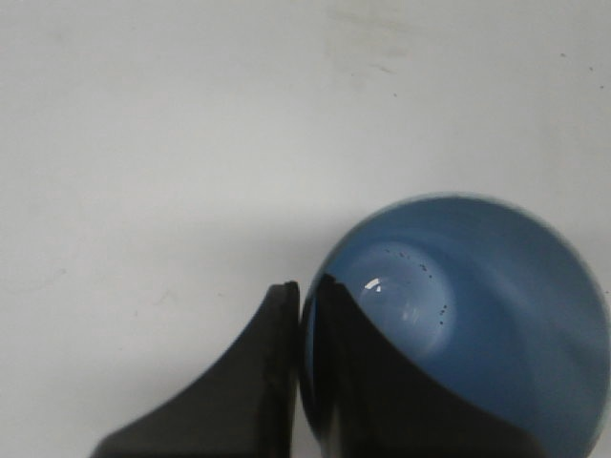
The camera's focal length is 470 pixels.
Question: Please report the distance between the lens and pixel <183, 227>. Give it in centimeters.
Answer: 19.5 centimeters.

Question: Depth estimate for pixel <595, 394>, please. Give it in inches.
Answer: 5.7 inches.

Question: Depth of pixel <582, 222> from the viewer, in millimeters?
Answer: 197 millimeters.

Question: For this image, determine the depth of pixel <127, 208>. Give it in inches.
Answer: 7.7 inches.

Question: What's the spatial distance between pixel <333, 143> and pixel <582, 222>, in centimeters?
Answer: 10.9 centimeters.

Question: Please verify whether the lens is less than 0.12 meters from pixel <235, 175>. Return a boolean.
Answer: False

